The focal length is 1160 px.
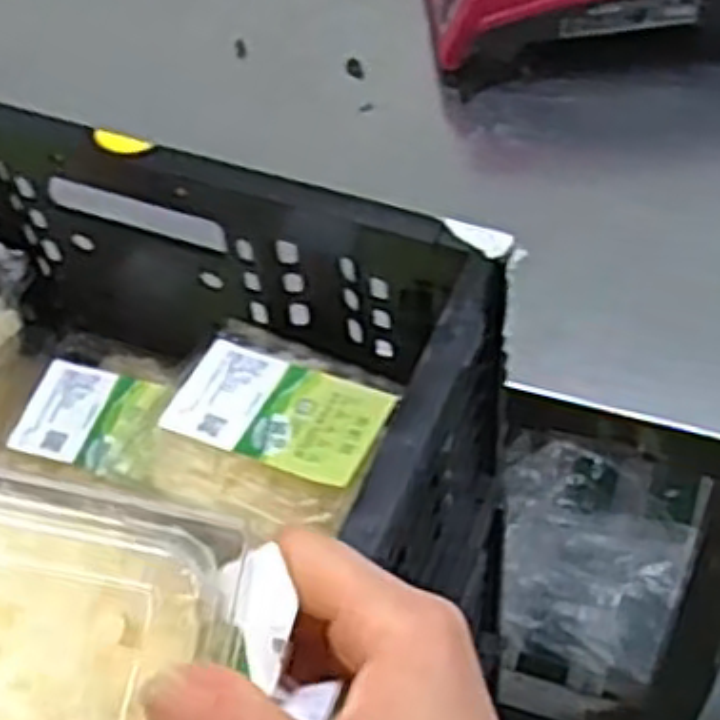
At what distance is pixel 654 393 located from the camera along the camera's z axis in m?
0.726

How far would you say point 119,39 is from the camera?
3.081 ft

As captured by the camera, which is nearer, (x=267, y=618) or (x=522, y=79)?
(x=267, y=618)

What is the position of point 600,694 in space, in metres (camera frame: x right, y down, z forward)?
(0.249, 0.346, 1.197)

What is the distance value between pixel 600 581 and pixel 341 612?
916mm

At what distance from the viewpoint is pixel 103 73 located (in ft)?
3.006

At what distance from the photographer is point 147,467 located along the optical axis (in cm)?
56.5

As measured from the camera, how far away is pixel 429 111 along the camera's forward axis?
0.883 m

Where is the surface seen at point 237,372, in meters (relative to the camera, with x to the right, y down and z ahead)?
(-0.061, 0.006, 0.580)

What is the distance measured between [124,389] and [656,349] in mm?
339

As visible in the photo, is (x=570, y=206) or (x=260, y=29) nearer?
(x=570, y=206)

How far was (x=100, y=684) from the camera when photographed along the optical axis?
0.291 meters

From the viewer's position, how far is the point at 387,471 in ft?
1.460

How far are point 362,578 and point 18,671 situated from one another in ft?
0.295

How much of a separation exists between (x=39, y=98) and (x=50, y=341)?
301 mm

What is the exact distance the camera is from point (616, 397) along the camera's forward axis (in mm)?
726

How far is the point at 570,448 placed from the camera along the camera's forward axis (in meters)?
1.316

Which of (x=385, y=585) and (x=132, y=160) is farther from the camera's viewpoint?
(x=132, y=160)

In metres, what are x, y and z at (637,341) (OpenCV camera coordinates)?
(0.182, -0.012, 0.753)

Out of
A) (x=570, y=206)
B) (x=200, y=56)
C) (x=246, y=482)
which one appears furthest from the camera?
(x=200, y=56)

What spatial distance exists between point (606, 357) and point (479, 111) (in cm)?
23.9

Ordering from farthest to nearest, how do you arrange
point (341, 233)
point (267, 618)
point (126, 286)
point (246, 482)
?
point (126, 286) → point (341, 233) → point (246, 482) → point (267, 618)

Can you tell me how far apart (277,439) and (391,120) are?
401 millimetres
